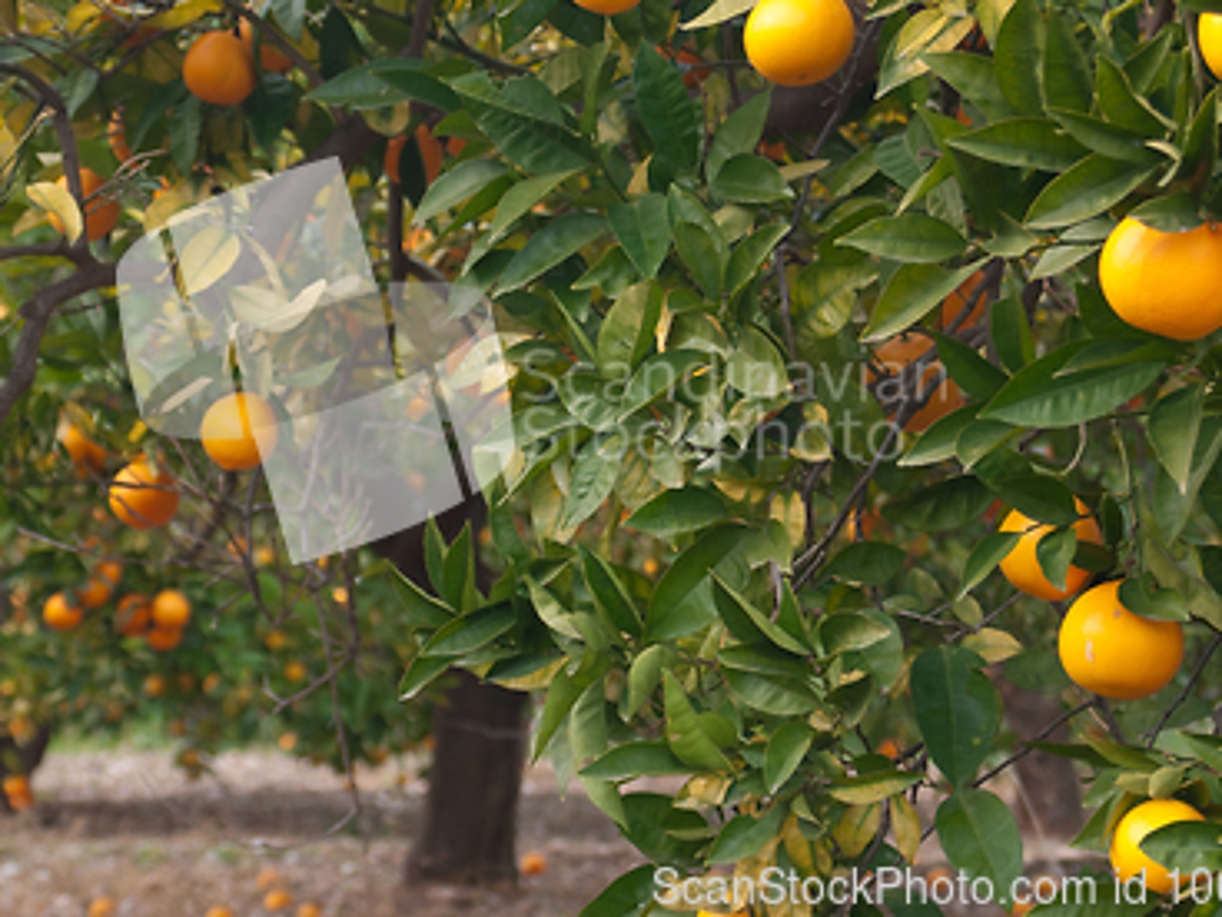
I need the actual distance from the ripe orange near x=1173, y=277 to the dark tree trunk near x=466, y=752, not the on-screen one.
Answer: Approx. 2.33 meters
